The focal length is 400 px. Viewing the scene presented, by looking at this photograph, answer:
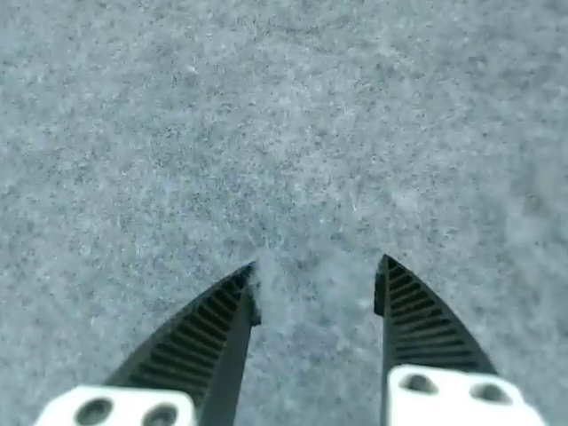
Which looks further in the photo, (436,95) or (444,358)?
(436,95)

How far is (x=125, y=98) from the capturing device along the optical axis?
0.670 ft

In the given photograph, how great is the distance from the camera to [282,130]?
6.94 inches

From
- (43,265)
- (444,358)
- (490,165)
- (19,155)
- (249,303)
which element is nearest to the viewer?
(444,358)

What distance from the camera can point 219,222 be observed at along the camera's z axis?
0.170 metres

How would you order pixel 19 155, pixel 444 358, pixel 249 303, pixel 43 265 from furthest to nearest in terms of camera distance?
pixel 19 155 → pixel 43 265 → pixel 249 303 → pixel 444 358

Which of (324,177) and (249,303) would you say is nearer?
(249,303)

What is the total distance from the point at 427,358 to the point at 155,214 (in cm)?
13.2

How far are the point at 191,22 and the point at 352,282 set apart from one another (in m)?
0.155

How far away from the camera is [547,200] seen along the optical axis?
0.144m

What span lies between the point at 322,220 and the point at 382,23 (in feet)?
0.299

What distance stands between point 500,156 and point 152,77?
0.164 meters

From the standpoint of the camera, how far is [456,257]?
5.69 inches

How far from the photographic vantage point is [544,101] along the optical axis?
15.3cm

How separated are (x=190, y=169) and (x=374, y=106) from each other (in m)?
0.086

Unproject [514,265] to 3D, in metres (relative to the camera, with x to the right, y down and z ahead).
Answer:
(0.080, 0.019, 0.140)

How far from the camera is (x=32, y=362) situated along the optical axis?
0.171 metres

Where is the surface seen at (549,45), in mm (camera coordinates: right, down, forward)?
(104, -65, 155)

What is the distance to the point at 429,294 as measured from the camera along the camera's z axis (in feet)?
0.352

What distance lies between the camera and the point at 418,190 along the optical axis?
6.09 inches

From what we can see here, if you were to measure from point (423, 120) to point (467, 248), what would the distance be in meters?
0.054

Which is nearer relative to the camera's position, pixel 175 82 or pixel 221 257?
pixel 221 257

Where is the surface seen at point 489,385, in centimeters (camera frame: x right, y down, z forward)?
(3.9, 3.3, 7.6)
